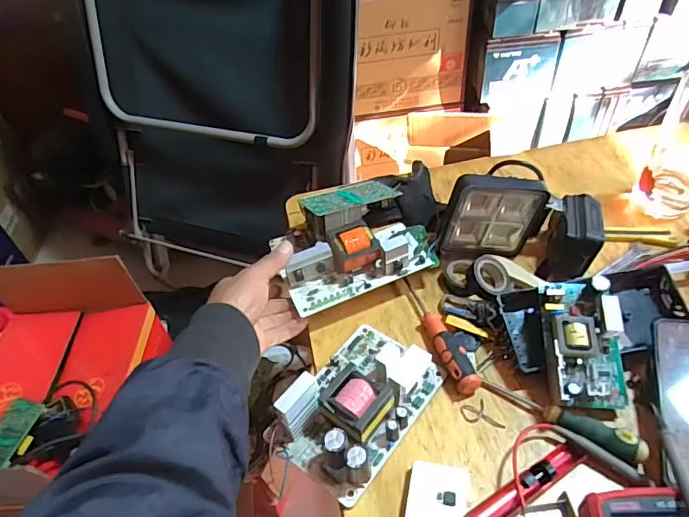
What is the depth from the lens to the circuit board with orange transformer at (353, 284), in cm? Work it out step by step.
Edge pixels: (288, 290), (428, 235)
Physical size parallel to the image plane ≈ 17.4 cm
Size in the image = √((428 − 288)² + (290 − 235)²) = 150 px
Focal length ≈ 490 px
Depth = focal length × physical size ÷ size in the image = 490 × 17.4 ÷ 150 = 56.8 cm
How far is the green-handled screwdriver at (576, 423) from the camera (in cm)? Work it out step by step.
Edge pixels: (486, 381), (644, 462)
Physical size parallel to the image plane ≈ 16.6 cm
Size in the image = √((644 − 486)² + (462 − 381)²) = 178 px
Depth = focal length × physical size ÷ size in the image = 490 × 16.6 ÷ 178 = 45.7 cm
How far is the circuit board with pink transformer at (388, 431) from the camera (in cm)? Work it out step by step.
Edge pixels: (416, 345), (318, 480)
Physical size parallel to the image plane ≈ 16.2 cm
Size in the image = √((416 − 318)² + (480 − 345)²) = 167 px
Depth = focal length × physical size ÷ size in the image = 490 × 16.2 ÷ 167 = 47.5 cm
